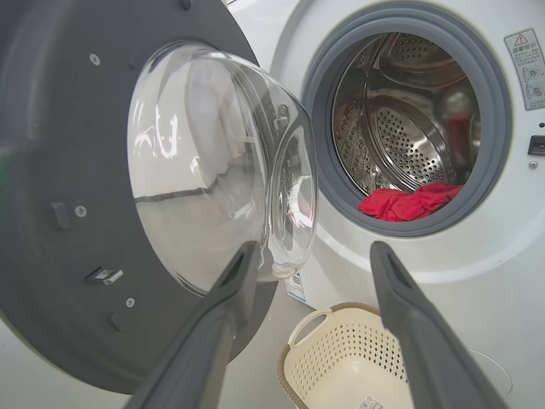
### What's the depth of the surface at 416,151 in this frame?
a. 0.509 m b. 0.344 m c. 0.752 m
c.

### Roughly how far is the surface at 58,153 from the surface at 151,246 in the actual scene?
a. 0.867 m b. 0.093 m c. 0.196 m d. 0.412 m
b.

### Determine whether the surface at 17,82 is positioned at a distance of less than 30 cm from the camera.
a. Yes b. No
a.

